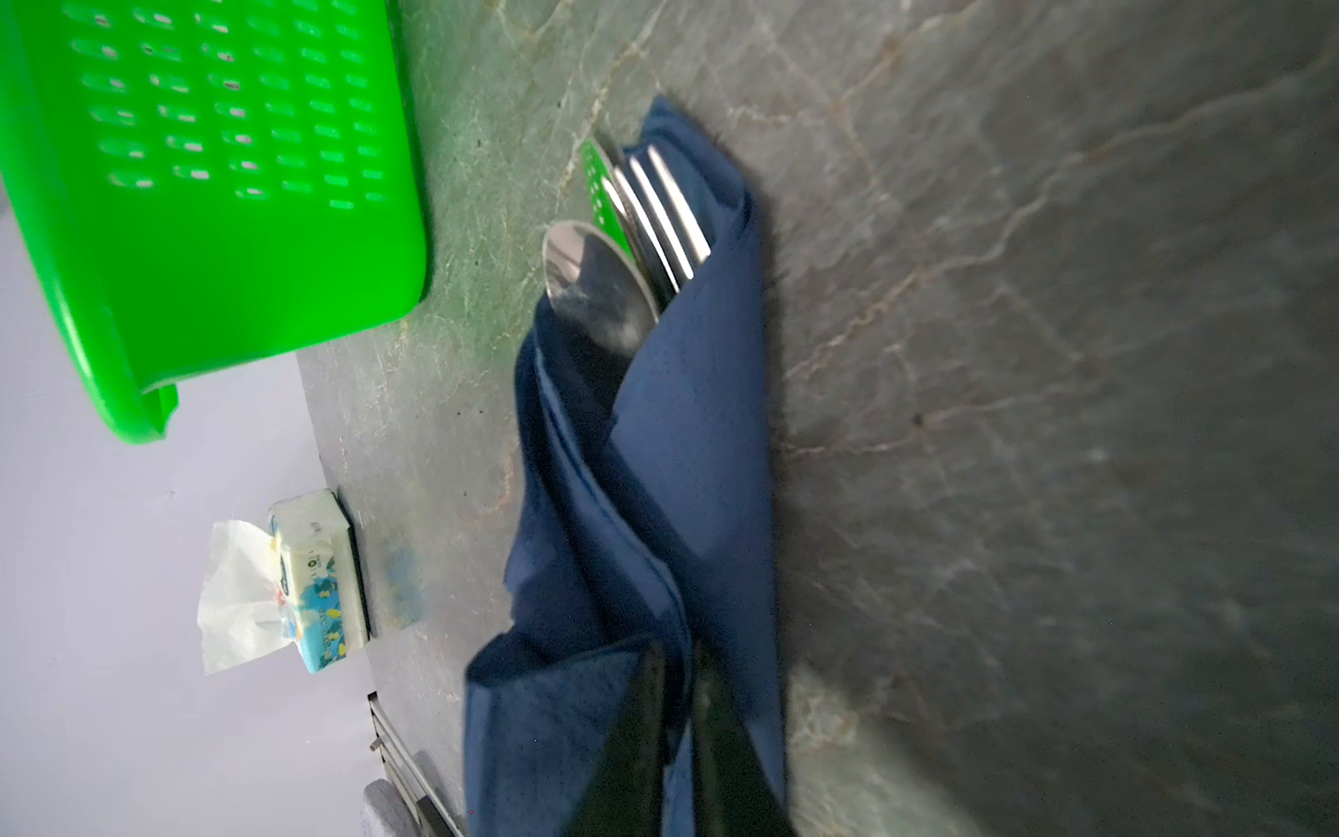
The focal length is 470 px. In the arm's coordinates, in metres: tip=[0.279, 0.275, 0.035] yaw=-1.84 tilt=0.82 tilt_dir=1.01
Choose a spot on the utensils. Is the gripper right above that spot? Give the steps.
Utensils: at (667, 217)
Spot straight below the gripper: (699, 649)
Gap right in the image ≈ -0.018 m
Gap up in the image ≈ 0.082 m
Image right, in the arm's axes = (cos(yaw), sin(yaw)) = (cos(-1.84), sin(-1.84)) = (-0.266, -0.964)
Image up, in the arm's axes = (-sin(yaw), cos(yaw)) = (0.964, -0.266)
Move = gap right × image right + gap up × image up = -0.018 × (-0.266, -0.964) + 0.082 × (0.964, -0.266) = (0.084, -0.004) m
New position = tip + move = (0.279, 0.275) + (0.084, -0.004) = (0.363, 0.271) m
Distance to move = √(0.084² + (-0.004)²) = 0.084 m
Lined up (within 0.02 m)? 0.084 ≥ 0.02, so no
